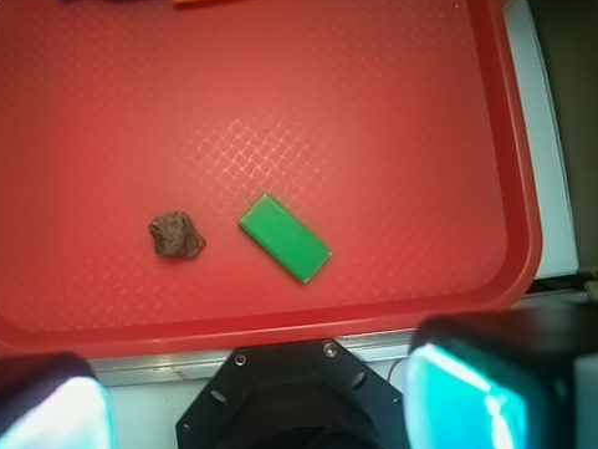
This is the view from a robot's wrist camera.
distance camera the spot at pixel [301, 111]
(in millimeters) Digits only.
312
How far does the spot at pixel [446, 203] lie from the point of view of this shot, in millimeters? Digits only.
315
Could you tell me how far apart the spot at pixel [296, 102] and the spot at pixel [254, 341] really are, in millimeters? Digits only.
177
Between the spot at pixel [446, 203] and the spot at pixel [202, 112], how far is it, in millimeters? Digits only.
196
